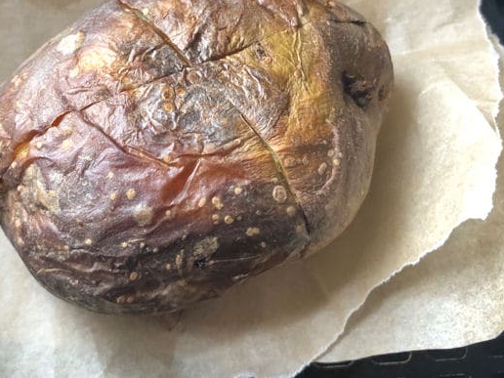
Operator: How far does the camera sit from the brown potato?
Robot: 0.311 meters
